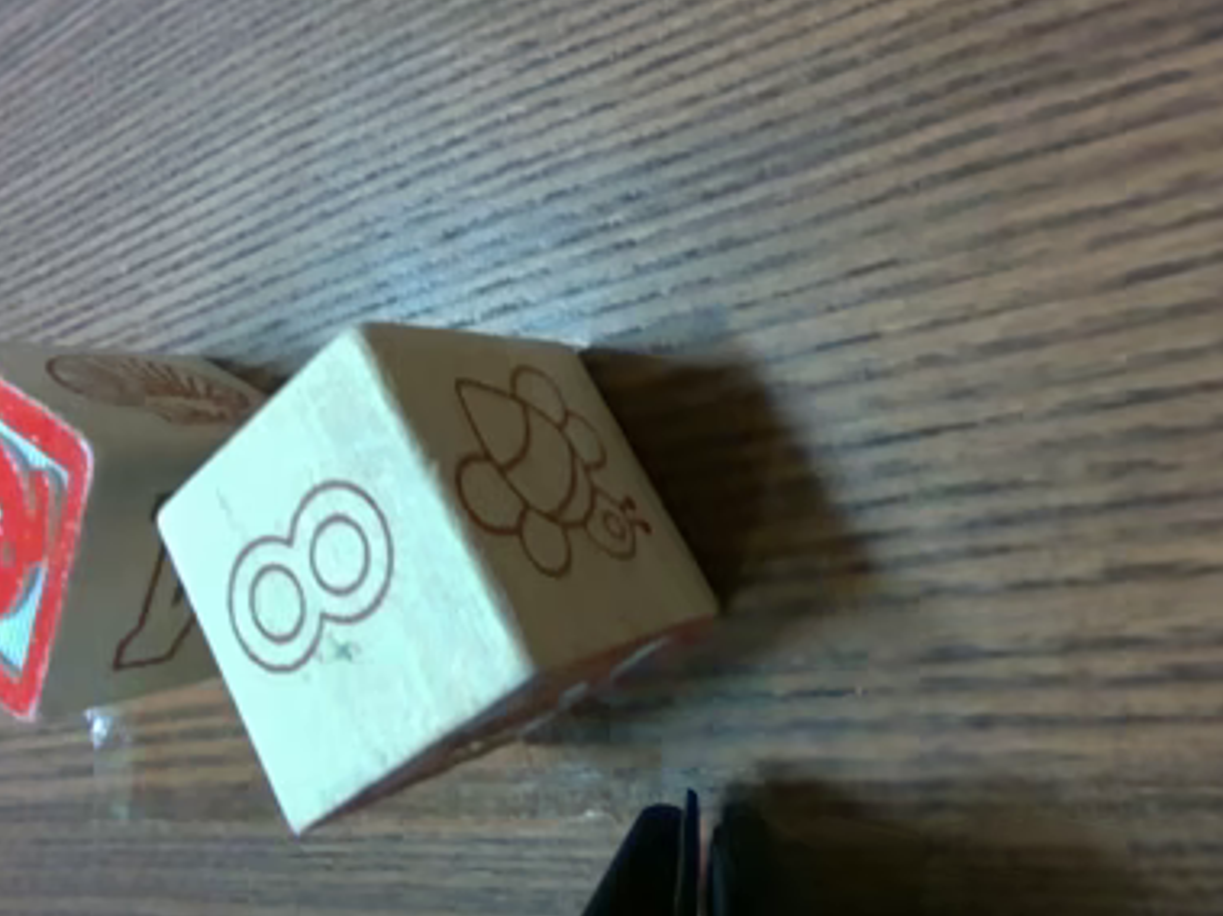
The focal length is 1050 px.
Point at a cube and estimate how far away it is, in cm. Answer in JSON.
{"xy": [430, 553], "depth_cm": 7.5}
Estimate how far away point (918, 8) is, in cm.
8.8
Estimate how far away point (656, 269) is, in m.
0.100
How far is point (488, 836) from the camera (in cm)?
11.2
